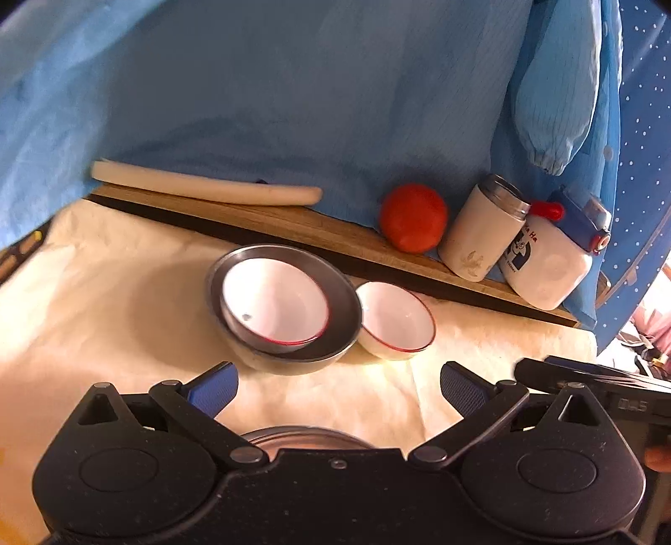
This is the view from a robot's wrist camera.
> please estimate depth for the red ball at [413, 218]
About 11.4in
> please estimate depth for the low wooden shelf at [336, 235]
About 11.7in
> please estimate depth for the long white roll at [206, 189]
About 10.0in
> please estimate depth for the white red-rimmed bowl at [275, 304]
About 10.3in
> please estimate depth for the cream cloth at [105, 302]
About 8.6in
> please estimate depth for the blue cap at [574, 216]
About 10.6in
